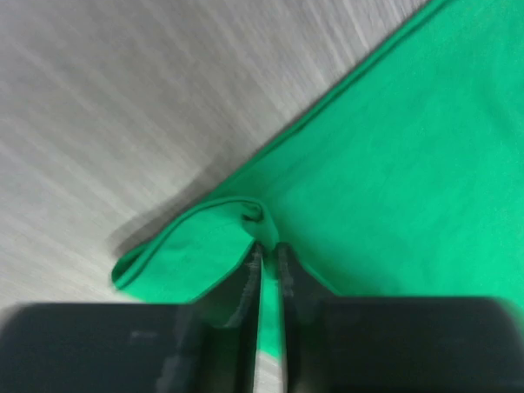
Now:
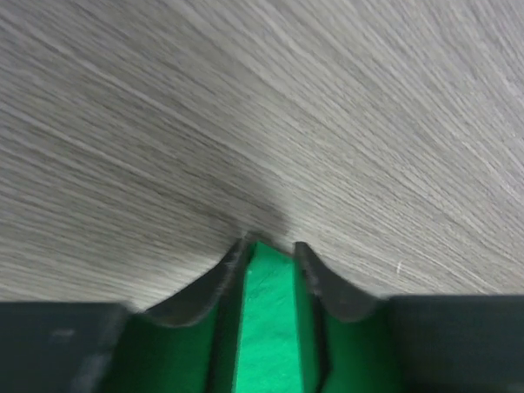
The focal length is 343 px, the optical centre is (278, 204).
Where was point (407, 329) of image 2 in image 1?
on the gripper
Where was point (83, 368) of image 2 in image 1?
on the gripper
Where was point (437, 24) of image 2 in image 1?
out of view
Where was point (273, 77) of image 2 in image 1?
out of view
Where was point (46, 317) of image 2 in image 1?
on the gripper
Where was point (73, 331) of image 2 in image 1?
on the gripper
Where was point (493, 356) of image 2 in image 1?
on the gripper
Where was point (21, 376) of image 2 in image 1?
on the gripper
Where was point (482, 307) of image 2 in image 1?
on the gripper
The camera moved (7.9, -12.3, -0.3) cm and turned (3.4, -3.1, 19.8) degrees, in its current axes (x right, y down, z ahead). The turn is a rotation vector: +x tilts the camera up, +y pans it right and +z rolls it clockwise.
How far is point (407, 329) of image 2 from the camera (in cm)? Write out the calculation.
Same point in image 1: it moves with the camera, so can't triangulate
Depth by eye ~ 3.4 cm
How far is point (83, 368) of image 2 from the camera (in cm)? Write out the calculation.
Same point in image 1: it moves with the camera, so can't triangulate
Depth by eye ~ 3.0 cm
